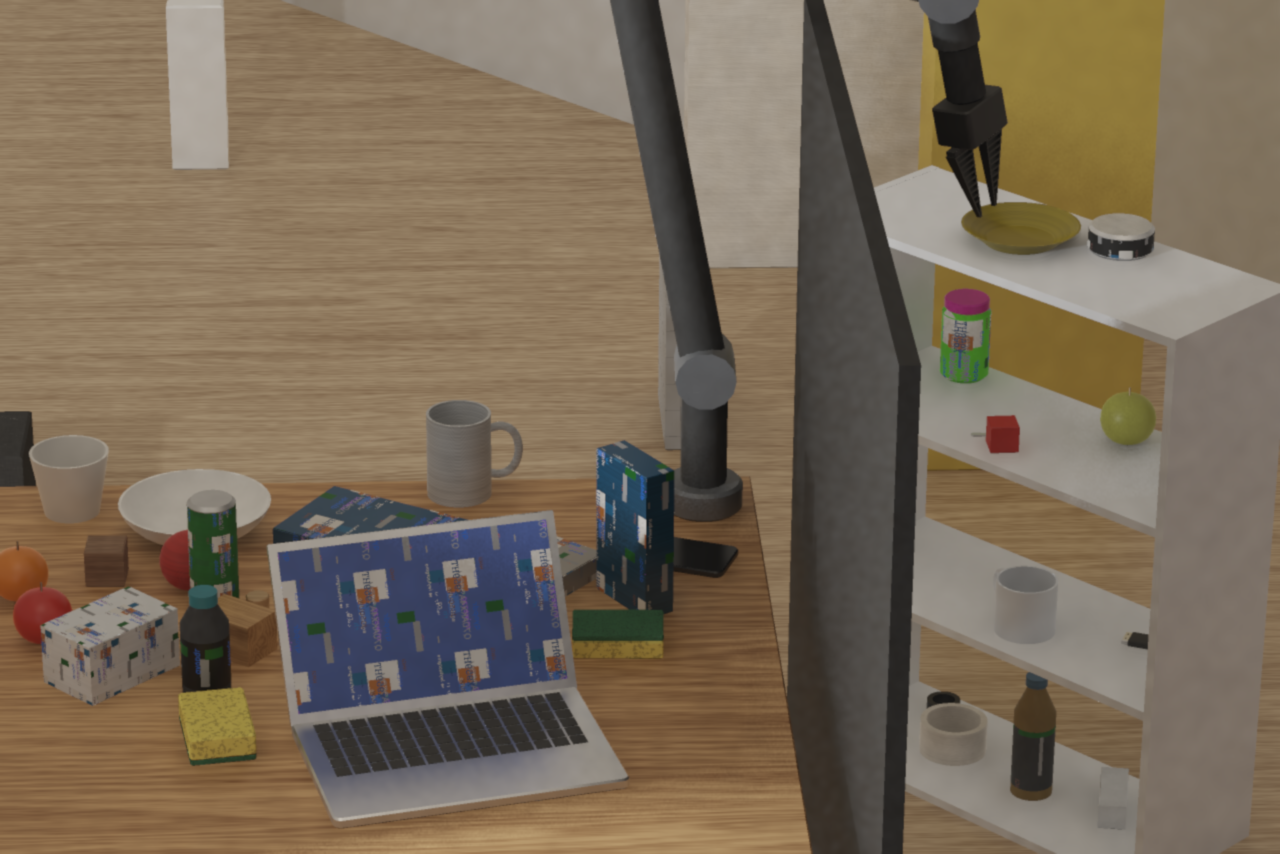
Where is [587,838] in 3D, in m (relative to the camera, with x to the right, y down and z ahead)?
(-0.052, 0.406, 4.128)

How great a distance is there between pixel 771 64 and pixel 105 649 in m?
3.12

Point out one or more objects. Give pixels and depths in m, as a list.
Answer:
- laptop (435, 670): 4.353 m
- box (635, 528): 4.524 m

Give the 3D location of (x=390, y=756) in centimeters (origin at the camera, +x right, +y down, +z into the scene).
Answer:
(-25.3, 33.5, 424.9)

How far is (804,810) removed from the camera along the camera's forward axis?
4.18 m

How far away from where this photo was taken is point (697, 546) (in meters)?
4.70

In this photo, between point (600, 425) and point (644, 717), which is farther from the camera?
point (600, 425)

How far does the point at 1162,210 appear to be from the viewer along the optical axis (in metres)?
7.19

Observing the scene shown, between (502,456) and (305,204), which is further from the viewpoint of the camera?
(305,204)

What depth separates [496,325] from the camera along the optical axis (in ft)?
23.56

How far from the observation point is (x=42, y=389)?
22.719ft

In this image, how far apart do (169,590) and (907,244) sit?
4.102ft

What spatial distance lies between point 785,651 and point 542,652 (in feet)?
5.72

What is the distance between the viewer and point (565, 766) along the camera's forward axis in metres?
4.24

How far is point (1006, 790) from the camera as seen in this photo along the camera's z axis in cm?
570.6

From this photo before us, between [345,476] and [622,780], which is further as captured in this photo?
[345,476]

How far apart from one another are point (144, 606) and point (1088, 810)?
67.09 inches

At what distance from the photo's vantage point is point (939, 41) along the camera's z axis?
4552 millimetres
